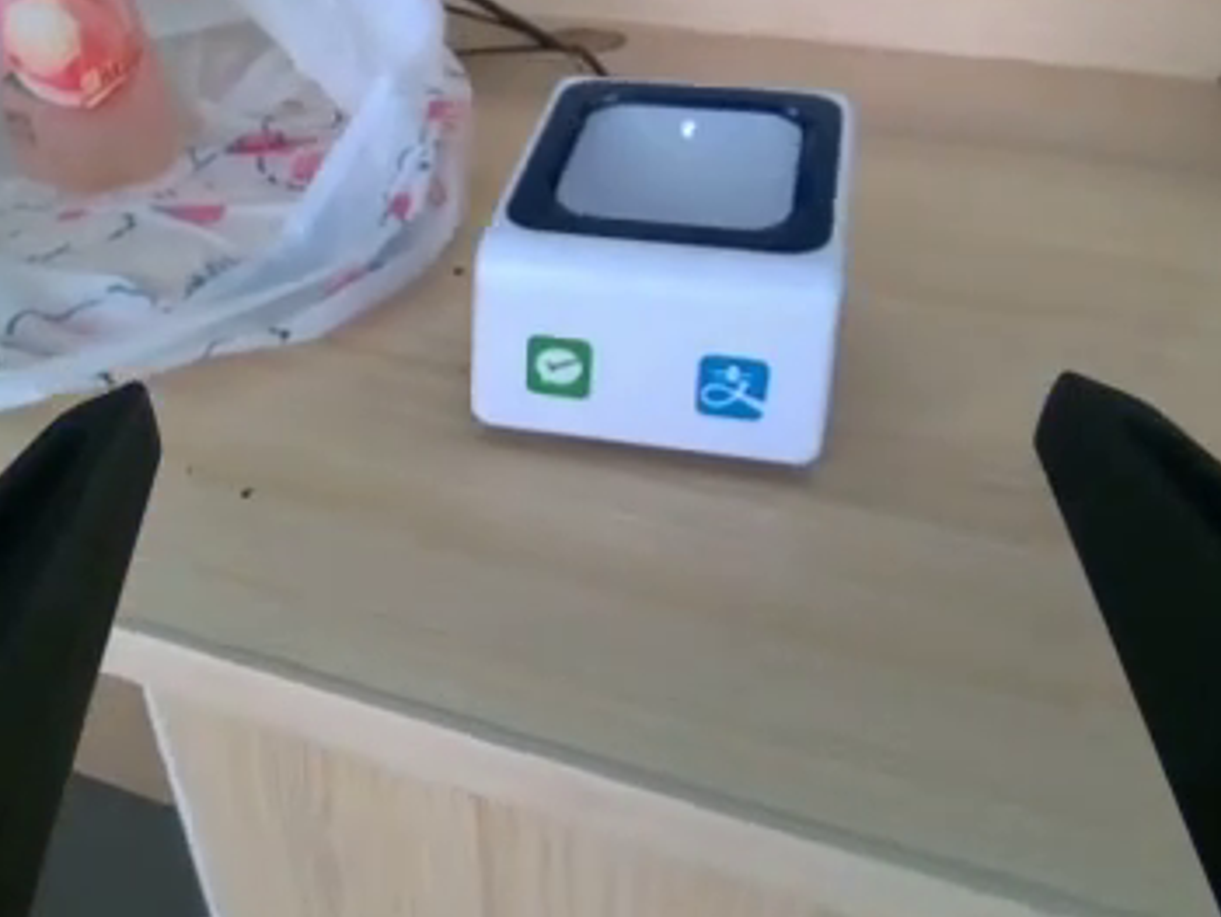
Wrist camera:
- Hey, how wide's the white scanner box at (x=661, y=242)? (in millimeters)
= 94
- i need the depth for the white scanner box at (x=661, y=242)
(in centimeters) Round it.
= 30
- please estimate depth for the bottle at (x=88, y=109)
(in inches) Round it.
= 18
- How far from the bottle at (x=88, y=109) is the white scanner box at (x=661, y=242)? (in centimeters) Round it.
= 28
